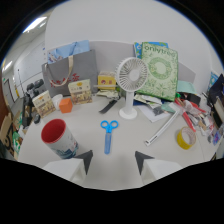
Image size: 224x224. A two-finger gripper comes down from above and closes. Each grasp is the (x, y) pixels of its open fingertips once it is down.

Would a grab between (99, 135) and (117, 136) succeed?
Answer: Yes

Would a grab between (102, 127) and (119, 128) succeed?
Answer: No

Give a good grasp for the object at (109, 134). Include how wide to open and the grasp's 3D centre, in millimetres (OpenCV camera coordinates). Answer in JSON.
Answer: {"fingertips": [[98, 135], [119, 135]], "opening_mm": 64, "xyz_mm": [-10, 72, 266]}

